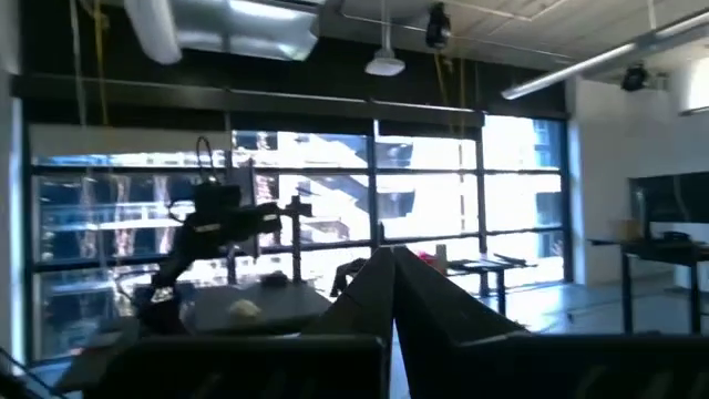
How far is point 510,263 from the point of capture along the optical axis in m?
3.217

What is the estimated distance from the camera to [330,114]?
147.38 inches

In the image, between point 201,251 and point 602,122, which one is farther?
point 602,122

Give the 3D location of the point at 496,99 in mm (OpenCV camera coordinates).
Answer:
(1606, -1223, 4272)

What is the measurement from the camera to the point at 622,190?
447.4 cm

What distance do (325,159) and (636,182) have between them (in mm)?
2920

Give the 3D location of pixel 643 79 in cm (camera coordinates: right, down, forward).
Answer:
(339.8, -148.3, 430.4)

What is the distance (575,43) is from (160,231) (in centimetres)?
455.2

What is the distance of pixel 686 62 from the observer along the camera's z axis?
13.555 feet

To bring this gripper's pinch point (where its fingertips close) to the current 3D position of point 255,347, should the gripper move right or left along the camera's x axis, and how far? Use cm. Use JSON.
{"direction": "left", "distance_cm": 2.1}

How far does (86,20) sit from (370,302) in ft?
13.691

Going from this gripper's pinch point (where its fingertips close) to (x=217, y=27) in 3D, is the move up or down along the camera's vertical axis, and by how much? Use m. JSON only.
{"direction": "up", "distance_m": 1.422}

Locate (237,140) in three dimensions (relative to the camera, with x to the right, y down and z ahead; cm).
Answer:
(-122.2, -60.3, 351.8)

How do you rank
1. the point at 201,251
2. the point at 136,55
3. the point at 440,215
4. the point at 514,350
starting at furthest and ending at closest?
the point at 440,215 → the point at 136,55 → the point at 201,251 → the point at 514,350

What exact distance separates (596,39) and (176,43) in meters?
3.920

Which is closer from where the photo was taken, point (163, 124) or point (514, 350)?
point (514, 350)

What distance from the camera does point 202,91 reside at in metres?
3.360

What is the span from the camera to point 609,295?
14.081 feet

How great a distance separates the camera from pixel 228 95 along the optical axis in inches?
134.96

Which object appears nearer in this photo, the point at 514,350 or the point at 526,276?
the point at 514,350

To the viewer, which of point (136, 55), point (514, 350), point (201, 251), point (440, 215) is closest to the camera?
point (514, 350)

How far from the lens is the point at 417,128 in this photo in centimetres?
406.8

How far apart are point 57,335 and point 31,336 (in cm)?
15.6

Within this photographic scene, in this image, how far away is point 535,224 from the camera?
4.468 meters

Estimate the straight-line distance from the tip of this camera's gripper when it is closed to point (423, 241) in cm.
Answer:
400.9

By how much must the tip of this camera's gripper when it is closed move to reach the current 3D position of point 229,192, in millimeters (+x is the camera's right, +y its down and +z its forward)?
(-274, -37, 604)

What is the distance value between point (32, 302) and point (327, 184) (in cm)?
268.1
